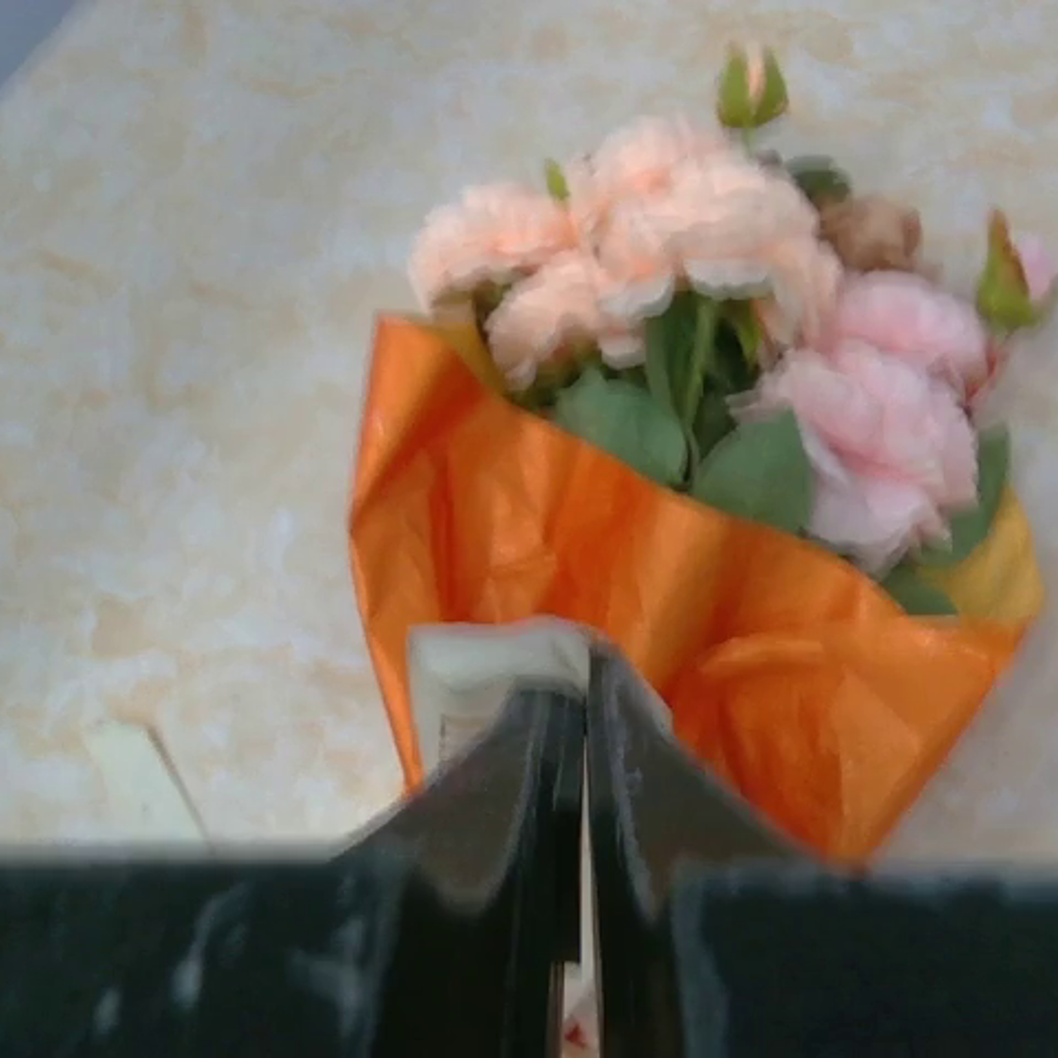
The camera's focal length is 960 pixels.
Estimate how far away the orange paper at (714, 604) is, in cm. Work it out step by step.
Physical size ≈ 17.5 cm
Endpoints: (351, 543), (1010, 655)
Size in the image = √((1010 − 351)² + (655 − 543)²) = 668 px
Depth = focal length × physical size ÷ size in the image = 960 × 17.5 ÷ 668 = 25.1 cm
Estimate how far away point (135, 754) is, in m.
0.365
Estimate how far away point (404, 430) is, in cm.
26.5
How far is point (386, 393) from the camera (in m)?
0.264
